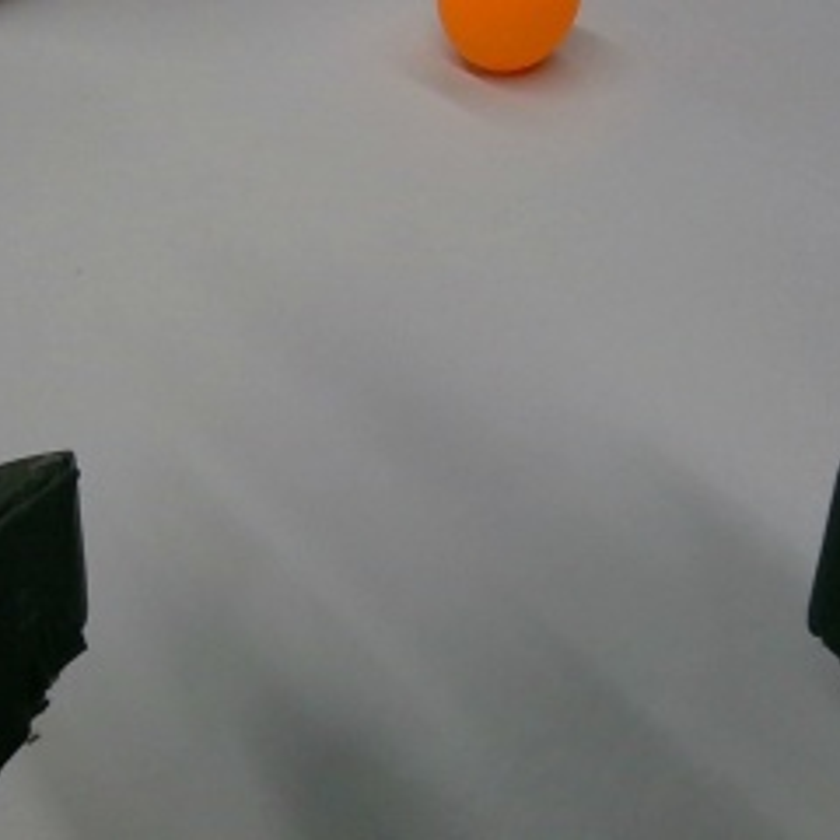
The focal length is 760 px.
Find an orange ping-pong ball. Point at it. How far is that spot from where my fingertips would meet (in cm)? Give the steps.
Where the fingertips would meet: pixel (430, 464), depth ≈ 11.2 cm
Orange ping-pong ball: pixel (526, 40), depth ≈ 20.5 cm
Forward = object depth − fingertip depth = 20.5 − 11.2 = 9.3 cm
Right of the fingertips ≈ 3.4 cm
Down from the fingertips ≈ -10.9 cm
Distance = √(forward² + right² + down²) = √(9.3² + 3.4² + (-10.9)²) = 14.7 cm
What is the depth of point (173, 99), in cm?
22.4
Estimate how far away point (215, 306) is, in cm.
17.6
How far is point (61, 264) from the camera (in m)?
0.187
